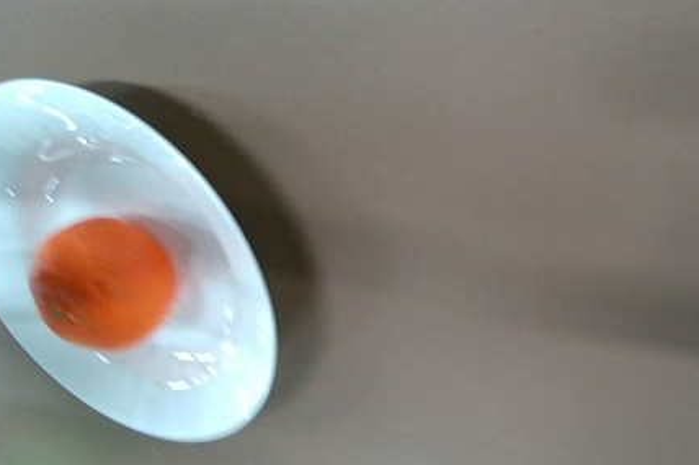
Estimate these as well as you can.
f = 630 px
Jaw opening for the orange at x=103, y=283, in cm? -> About 7.2 cm, judging by the image.
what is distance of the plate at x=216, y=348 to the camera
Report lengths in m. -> I'd estimate 0.363 m.
